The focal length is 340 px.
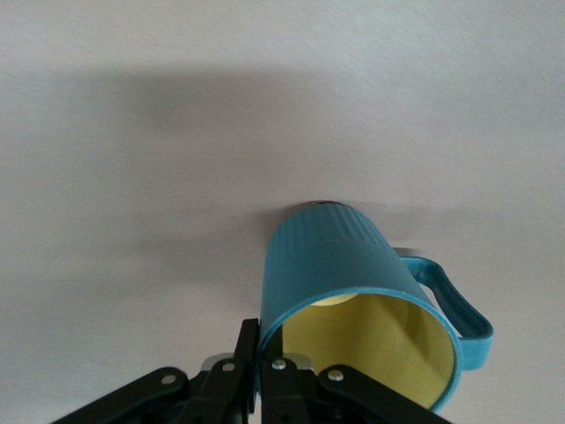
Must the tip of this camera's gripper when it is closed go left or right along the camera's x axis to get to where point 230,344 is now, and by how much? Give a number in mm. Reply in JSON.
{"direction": "left", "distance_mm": 29}

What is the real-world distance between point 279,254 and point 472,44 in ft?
0.497

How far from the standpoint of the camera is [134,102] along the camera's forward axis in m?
0.190

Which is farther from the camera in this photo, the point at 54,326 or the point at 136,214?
the point at 54,326

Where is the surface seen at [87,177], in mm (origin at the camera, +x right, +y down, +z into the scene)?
(-120, -22, 207)

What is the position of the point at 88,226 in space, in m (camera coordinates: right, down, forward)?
(-0.126, 0.008, 0.219)

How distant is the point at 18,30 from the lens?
0.582 ft

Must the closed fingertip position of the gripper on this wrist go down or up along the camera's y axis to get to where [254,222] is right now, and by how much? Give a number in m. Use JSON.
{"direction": "up", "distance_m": 0.054}

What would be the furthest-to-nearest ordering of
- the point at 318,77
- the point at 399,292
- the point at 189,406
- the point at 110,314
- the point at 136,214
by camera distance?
1. the point at 110,314
2. the point at 136,214
3. the point at 318,77
4. the point at 399,292
5. the point at 189,406

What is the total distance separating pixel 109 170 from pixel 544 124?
10.08 inches

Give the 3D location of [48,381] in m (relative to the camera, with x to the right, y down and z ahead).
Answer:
(-0.187, 0.133, 0.268)

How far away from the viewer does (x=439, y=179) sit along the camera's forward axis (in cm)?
20.7

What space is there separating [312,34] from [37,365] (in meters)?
0.307

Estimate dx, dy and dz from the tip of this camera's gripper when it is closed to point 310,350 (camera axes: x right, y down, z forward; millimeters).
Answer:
(26, 21, 37)

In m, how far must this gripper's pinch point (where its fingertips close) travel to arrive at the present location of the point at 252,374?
0.036

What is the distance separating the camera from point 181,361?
260 millimetres

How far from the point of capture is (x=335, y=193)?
0.689 feet

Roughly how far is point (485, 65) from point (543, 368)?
0.767ft

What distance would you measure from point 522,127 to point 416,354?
0.142m

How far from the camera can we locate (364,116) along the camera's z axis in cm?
19.3

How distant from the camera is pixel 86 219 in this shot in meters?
0.217

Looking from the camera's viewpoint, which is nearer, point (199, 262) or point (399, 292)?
point (399, 292)

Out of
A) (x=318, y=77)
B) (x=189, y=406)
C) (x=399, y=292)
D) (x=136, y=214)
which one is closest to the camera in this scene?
(x=189, y=406)

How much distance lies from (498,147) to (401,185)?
2.34 inches

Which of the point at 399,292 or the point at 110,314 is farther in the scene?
the point at 110,314

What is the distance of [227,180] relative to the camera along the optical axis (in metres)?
0.207

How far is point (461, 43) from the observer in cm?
17.9
